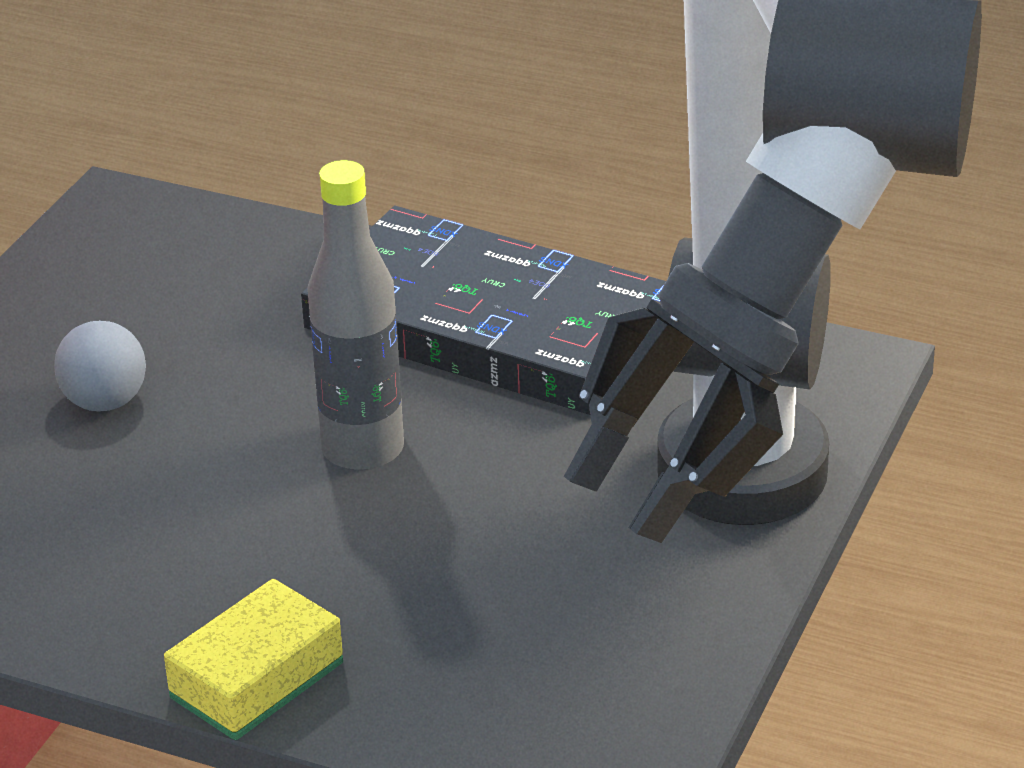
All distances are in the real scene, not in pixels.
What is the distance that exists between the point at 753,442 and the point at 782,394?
0.462 meters

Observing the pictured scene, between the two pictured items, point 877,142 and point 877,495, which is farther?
point 877,495

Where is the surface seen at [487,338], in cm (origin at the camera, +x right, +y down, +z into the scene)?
(-1.8, -3.4, 199.8)

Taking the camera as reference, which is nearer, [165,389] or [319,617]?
[319,617]

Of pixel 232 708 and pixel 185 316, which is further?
pixel 185 316

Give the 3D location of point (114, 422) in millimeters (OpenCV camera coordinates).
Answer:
(-292, 28, 1983)

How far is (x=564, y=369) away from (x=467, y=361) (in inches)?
3.26

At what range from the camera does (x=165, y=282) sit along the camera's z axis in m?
2.130

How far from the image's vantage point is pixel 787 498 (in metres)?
1.857

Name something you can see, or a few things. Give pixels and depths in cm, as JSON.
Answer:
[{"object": "ball", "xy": [99, 366], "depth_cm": 195.1}, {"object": "sponge", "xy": [254, 658], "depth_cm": 171.4}]

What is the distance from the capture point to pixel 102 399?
196.2 cm

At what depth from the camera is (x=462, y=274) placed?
6.783 feet

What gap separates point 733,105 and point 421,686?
425 mm

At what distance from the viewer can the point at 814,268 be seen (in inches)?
55.22

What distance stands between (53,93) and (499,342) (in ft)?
6.230

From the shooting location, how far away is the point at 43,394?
2014 mm

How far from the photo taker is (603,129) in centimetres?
362.8

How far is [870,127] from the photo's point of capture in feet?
4.469
